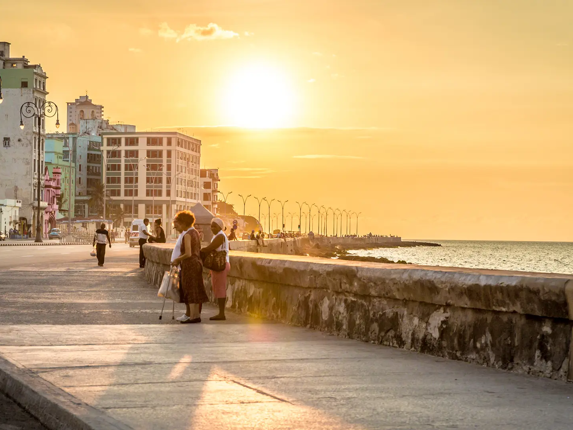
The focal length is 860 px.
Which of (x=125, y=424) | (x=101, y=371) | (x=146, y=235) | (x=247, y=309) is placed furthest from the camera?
(x=146, y=235)

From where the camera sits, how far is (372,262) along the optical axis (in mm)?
10715

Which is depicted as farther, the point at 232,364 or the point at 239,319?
the point at 239,319

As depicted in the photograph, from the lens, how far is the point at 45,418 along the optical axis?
6.17 meters

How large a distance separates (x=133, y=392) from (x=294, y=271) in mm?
5423

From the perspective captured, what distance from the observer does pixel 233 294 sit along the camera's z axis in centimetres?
1464

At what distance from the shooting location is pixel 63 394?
6.39m

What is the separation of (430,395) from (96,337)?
520 centimetres

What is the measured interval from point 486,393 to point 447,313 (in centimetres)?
195

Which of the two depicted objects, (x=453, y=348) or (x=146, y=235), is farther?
(x=146, y=235)

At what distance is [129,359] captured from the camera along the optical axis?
843 centimetres

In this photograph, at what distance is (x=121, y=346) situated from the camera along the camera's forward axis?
31.2 feet

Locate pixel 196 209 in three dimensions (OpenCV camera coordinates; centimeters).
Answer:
(-406, -26, 3895)

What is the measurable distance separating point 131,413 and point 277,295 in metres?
6.97

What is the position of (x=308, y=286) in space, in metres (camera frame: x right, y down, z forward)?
(0.29, 0.95, 11.49)

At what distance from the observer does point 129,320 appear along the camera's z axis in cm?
1292

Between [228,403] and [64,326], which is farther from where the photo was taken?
[64,326]

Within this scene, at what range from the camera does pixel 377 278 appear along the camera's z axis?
967cm

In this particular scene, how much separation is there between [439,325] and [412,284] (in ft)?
1.78

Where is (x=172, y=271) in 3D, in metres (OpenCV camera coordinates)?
(-1.69, 0.84, 12.79)

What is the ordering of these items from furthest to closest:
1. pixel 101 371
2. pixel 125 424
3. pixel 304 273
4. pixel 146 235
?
pixel 146 235 → pixel 304 273 → pixel 101 371 → pixel 125 424

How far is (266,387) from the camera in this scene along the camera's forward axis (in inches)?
270

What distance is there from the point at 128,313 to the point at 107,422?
897 centimetres
